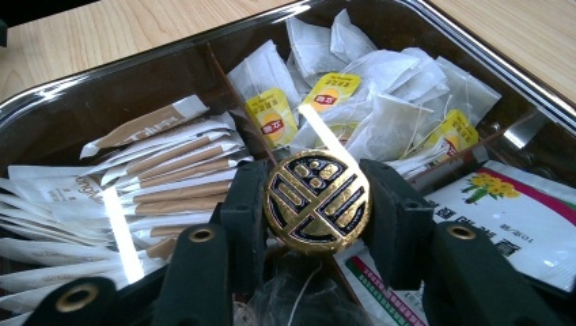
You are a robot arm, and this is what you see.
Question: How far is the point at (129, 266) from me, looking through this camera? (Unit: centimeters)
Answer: Somewhere near 10.5 centimetres.

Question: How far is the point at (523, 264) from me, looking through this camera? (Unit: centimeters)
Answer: Somewhere near 10.6 centimetres.

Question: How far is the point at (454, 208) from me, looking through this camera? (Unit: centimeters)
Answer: Somewhere near 13.5 centimetres.

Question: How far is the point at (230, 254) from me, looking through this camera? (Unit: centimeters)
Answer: Somewhere near 6.9 centimetres.

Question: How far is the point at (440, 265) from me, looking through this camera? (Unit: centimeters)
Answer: Somewhere near 6.2 centimetres.

